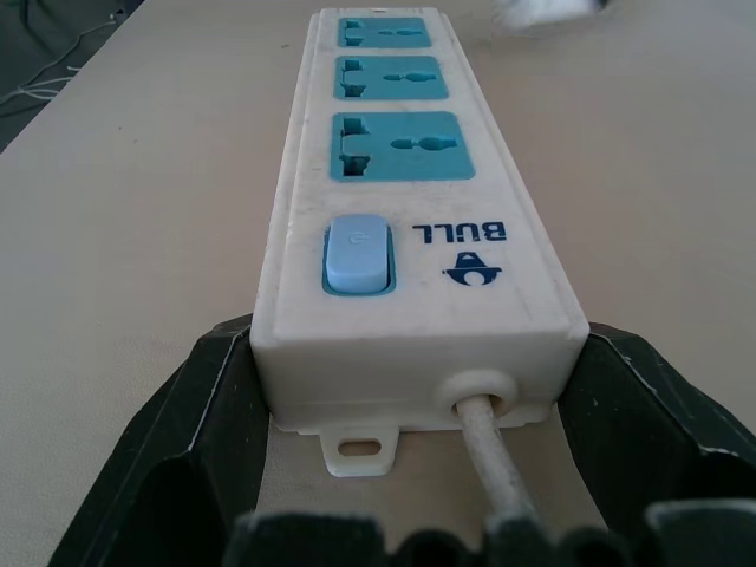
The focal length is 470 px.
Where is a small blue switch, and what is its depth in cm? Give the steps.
Pixel: (358, 236)
Edges: (326, 254), (389, 254)
Apparent size = 389 − 326 = 63 px
Physical size ≈ 1.1 cm
Distance from the camera = focal length × physical size / apparent size = 470 × 1.1 / 63 = 8.2 cm
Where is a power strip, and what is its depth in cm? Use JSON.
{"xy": [416, 294], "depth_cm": 8.1}
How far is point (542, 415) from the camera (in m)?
0.090
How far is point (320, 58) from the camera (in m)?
0.147
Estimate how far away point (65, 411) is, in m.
0.111
